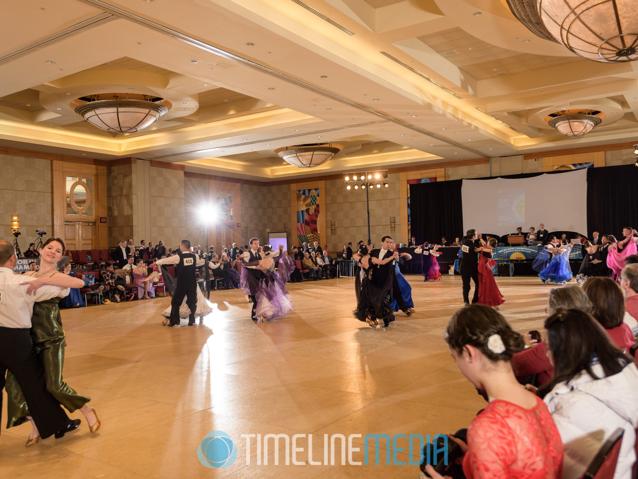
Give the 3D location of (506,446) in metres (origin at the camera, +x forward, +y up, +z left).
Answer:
(1.44, -0.57, -0.52)

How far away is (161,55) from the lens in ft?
26.3

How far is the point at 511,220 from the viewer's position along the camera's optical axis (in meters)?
18.5

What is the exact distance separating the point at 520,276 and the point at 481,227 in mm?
2910

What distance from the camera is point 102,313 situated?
10.3 meters

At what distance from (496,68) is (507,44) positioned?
8.52ft

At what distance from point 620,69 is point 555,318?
10095 mm

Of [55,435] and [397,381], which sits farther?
[397,381]

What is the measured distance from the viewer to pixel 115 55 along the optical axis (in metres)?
8.06

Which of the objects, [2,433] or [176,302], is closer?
[2,433]

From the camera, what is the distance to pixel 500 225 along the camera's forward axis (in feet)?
61.6

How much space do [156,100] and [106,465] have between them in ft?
33.3

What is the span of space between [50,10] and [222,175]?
15626 mm

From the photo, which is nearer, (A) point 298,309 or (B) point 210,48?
(B) point 210,48

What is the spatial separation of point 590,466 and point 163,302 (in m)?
11.4

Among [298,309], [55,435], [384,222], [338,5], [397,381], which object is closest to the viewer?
[55,435]

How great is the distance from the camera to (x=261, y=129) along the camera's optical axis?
1358 centimetres

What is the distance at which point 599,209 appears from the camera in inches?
669

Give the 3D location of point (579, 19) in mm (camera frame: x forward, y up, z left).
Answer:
(5037, 2131, -2531)

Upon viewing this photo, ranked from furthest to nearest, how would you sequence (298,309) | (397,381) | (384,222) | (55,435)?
1. (384,222)
2. (298,309)
3. (397,381)
4. (55,435)

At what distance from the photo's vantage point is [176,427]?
374 cm

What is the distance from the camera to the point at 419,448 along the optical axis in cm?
323

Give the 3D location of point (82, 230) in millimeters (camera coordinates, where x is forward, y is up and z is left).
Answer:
(17070, 287, 7725)
